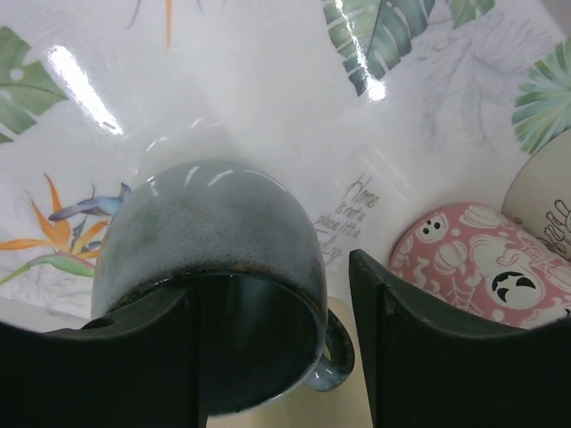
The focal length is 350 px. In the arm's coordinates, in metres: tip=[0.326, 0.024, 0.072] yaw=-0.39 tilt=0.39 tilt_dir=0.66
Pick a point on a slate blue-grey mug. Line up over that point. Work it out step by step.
Slate blue-grey mug: at (211, 225)
Spot straight below the gripper: (288, 255)
Error right in the image ~ -0.029 m
Error up in the image ~ 0.028 m
Image right, in the arm's axes = (cos(yaw), sin(yaw)) = (cos(-0.39), sin(-0.39)) = (0.925, -0.380)
Image up, in the arm's axes = (-sin(yaw), cos(yaw)) = (0.380, 0.925)
Move = error right * image right + error up * image up = -0.029 * (0.925, -0.380) + 0.028 * (0.380, 0.925) = (-0.016, 0.037) m
New position = tip + move = (0.326, 0.024) + (-0.016, 0.037) = (0.310, 0.061) m
Distance to move = sqrt((-0.016)**2 + 0.037**2) = 0.040 m
Lined up to begin with (within 0.02 m)? 0.040 >= 0.02, so no
